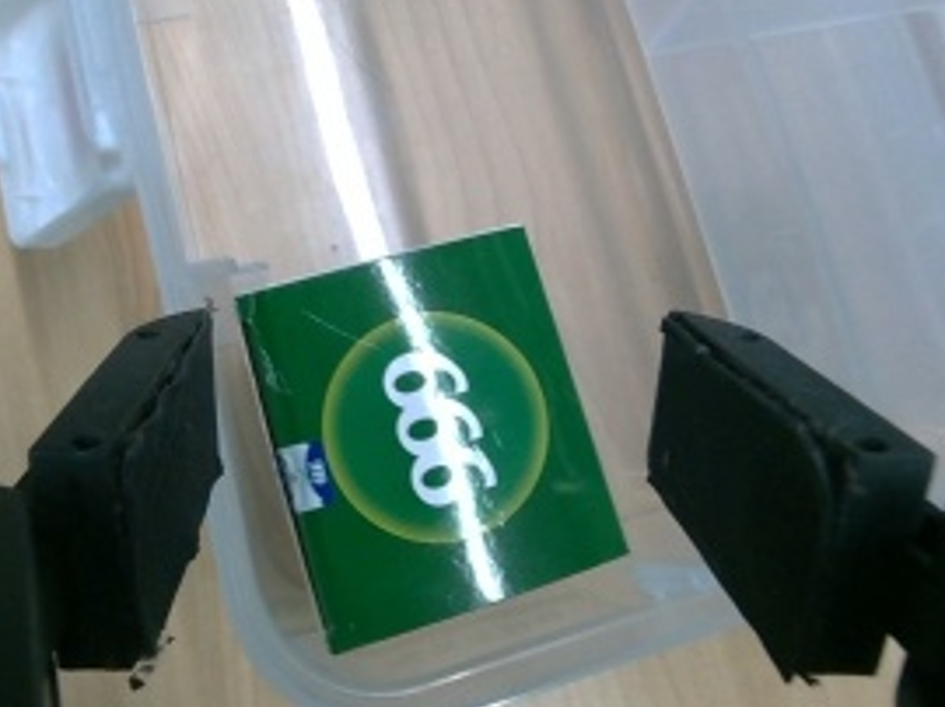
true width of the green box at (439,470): 7 cm
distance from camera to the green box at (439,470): 18 cm
